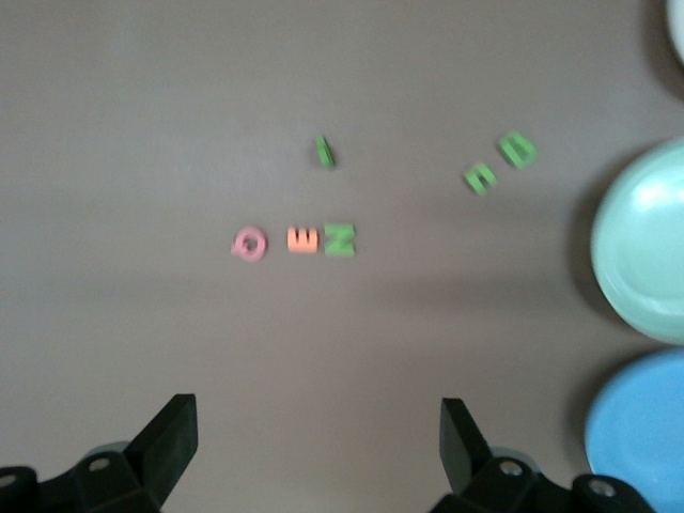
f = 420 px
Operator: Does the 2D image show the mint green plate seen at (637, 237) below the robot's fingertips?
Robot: No.
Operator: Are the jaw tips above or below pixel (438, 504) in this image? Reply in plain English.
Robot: The jaw tips appear above pixel (438, 504) in the image.
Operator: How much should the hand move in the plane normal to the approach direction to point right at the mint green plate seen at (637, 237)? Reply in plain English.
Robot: The gripper should go 31.1 cm right and 6.3 cm up.
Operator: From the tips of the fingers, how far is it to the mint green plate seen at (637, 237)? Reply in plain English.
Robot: 41.4 cm in a straight line.
